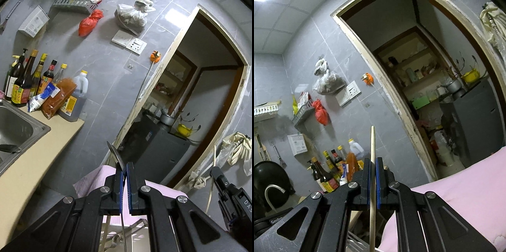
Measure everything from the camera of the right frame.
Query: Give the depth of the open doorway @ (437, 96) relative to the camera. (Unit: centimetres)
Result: approximately 160.6 centimetres
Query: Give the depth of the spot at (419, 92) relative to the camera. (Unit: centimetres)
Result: approximately 178.4 centimetres
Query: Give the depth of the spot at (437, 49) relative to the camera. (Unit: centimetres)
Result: approximately 139.3 centimetres
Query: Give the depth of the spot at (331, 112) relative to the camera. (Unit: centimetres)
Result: approximately 76.7 centimetres
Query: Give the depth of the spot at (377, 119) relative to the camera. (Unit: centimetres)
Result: approximately 67.3 centimetres
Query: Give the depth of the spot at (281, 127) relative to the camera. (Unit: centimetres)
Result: approximately 68.8 centimetres
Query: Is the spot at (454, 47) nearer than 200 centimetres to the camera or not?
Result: yes
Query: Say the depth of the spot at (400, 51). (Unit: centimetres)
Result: approximately 172.6 centimetres
